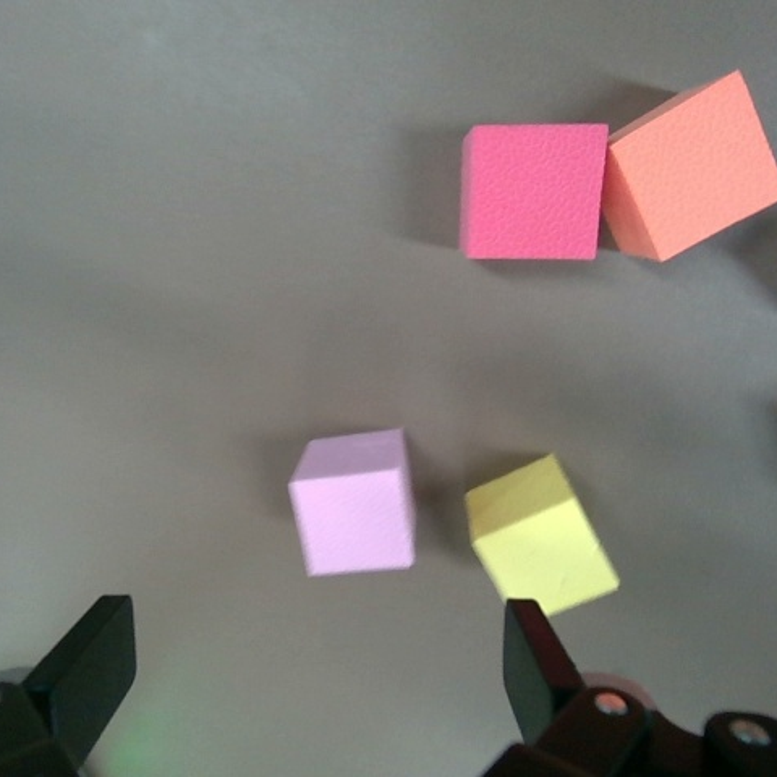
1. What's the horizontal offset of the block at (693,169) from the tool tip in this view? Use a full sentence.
The horizontal offset in the image from the tool tip to the block at (693,169) is 16 centimeters right.
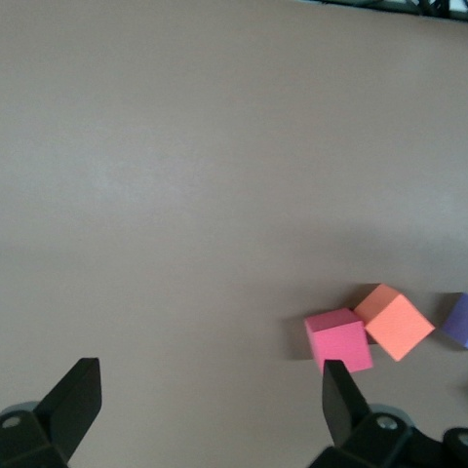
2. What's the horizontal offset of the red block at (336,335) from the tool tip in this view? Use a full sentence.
The horizontal offset in the image from the tool tip to the red block at (336,335) is 13 centimeters right.
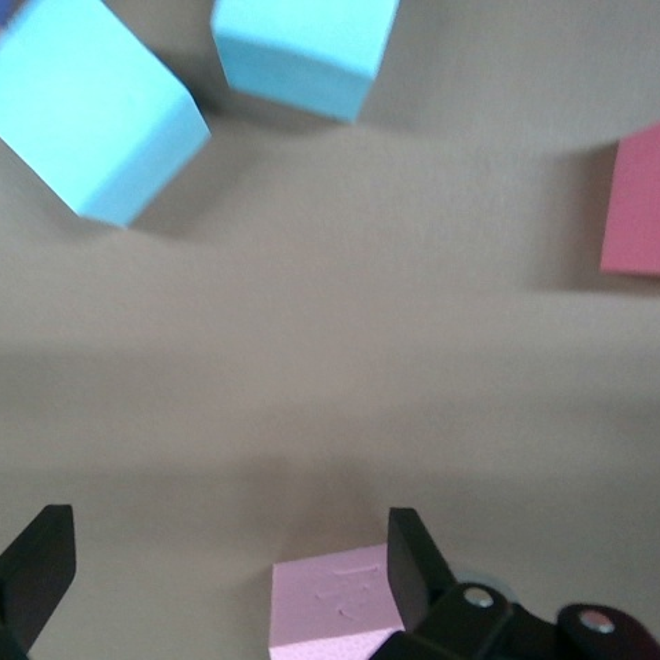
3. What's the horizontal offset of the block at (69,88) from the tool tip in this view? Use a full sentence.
The horizontal offset in the image from the tool tip to the block at (69,88) is 6 centimeters left.
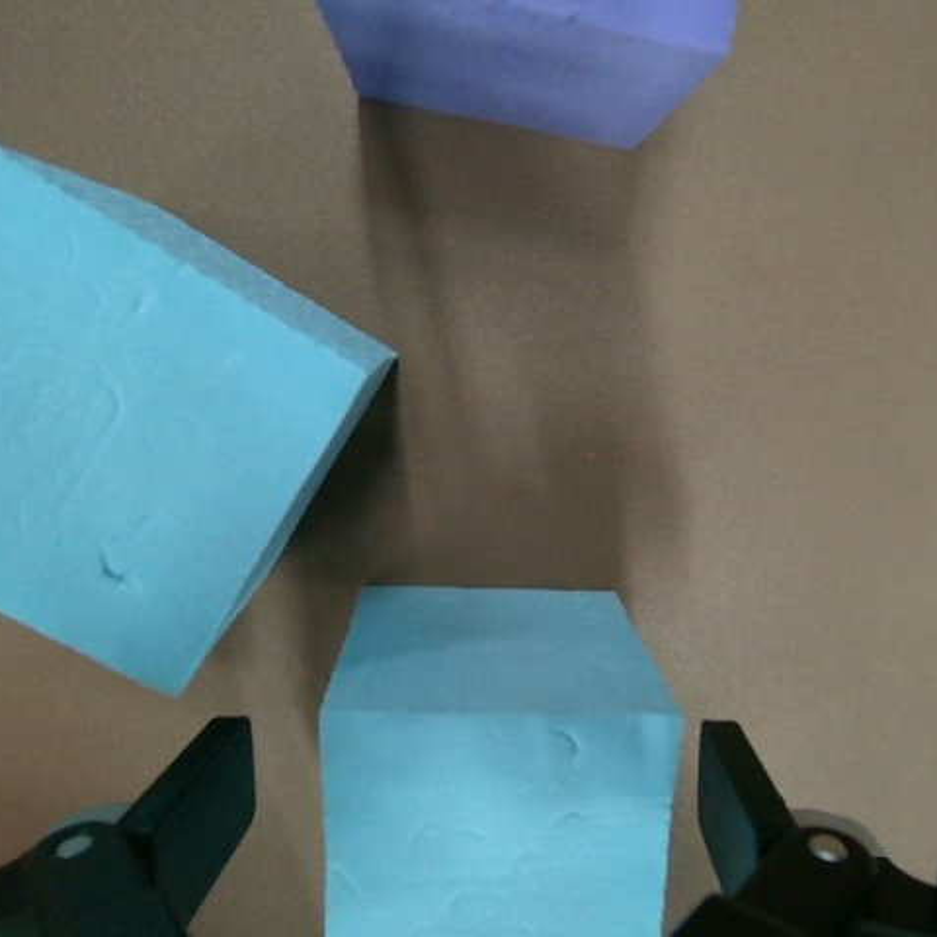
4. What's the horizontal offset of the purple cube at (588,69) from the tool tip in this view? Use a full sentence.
The horizontal offset in the image from the tool tip to the purple cube at (588,69) is 2 centimeters right.
